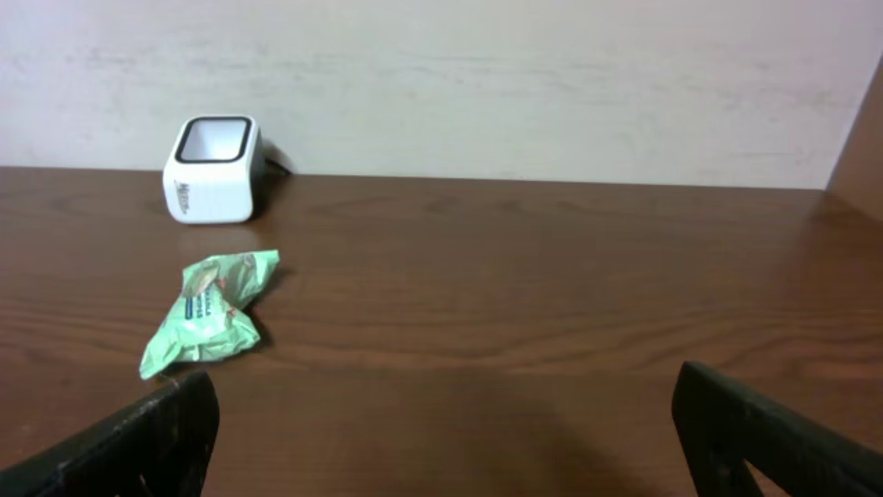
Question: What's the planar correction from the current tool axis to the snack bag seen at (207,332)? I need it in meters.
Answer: Left: 0.157 m / down: 0.107 m

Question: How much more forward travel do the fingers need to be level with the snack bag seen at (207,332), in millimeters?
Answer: Around 178 mm

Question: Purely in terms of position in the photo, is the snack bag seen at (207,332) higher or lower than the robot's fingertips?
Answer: Higher

